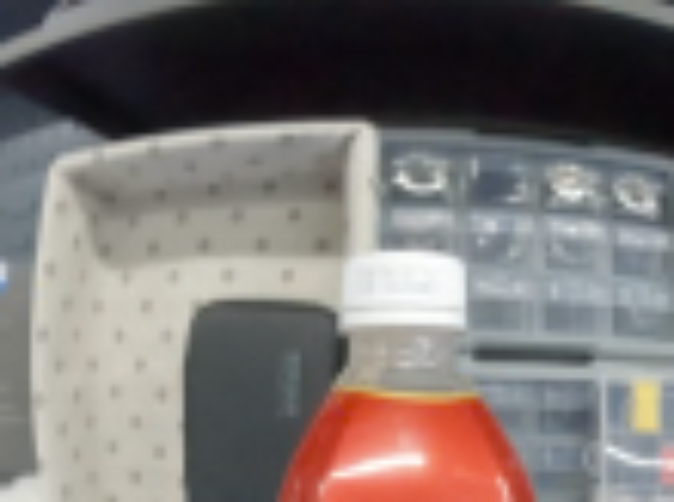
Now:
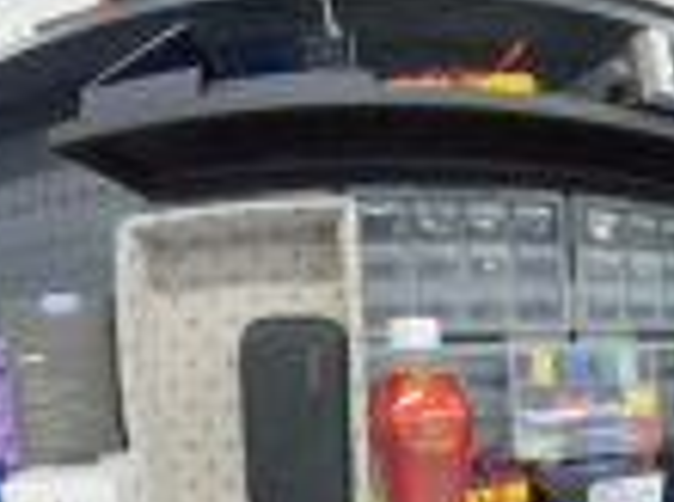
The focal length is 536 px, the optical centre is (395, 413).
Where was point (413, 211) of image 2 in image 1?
[469, 166]
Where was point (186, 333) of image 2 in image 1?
[137, 321]
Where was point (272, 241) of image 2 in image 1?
[261, 196]
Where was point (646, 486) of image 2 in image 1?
out of view
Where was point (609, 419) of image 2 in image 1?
out of view
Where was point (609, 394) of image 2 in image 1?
out of view
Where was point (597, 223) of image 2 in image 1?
out of view
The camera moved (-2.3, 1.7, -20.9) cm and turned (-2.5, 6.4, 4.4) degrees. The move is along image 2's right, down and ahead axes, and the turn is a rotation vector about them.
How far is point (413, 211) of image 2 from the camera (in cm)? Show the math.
Same point in image 1: (469, 166)
Lens distortion: too large to triangulate
Estimated depth ≈ 60.7 cm
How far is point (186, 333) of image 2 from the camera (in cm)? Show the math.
Same point in image 1: (137, 321)
Lens distortion: too large to triangulate
Estimated depth ≈ 58.3 cm
